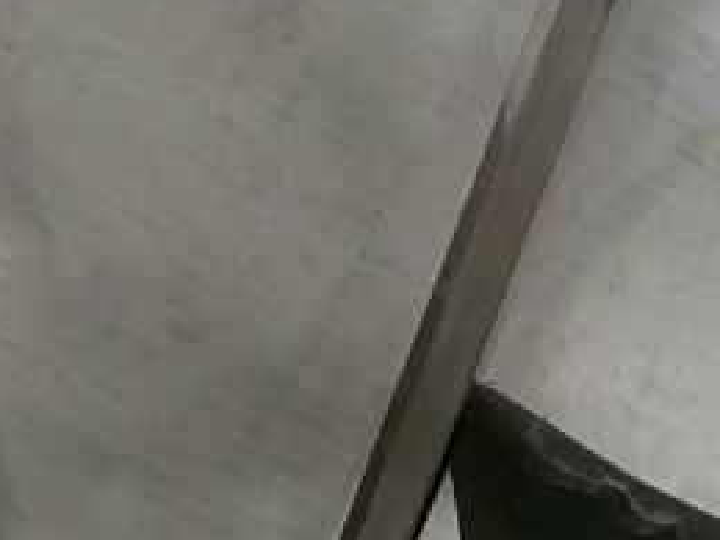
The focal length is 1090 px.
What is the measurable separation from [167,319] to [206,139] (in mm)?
25

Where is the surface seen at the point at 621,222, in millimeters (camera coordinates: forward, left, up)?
(146, -33, 6)

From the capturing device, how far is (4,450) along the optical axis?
0.15 metres

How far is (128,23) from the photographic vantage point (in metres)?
0.13

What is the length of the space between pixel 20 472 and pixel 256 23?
0.231ft

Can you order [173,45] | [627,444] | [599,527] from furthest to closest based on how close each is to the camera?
[627,444]
[173,45]
[599,527]

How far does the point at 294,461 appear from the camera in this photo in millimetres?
153

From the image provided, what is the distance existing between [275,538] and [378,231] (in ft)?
0.16

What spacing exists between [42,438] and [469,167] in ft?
0.23

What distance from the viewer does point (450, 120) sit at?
13.8 cm

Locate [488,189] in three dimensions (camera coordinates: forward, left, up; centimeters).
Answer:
(14.2, -1.6, 1.0)

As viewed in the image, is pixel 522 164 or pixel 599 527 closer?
pixel 599 527

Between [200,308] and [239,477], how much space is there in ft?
0.09

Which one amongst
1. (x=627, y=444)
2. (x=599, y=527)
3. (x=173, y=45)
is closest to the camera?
(x=599, y=527)

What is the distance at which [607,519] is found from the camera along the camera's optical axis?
100 millimetres

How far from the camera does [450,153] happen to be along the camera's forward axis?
14.0cm

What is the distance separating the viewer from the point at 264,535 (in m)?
0.16

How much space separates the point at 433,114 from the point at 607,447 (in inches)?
2.17

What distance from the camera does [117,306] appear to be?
141mm

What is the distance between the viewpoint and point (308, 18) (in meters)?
0.13

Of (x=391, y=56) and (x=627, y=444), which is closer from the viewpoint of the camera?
(x=391, y=56)

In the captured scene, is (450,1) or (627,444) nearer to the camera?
(450,1)

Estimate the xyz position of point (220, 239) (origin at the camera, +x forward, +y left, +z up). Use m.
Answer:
(0.140, 0.018, 0.004)
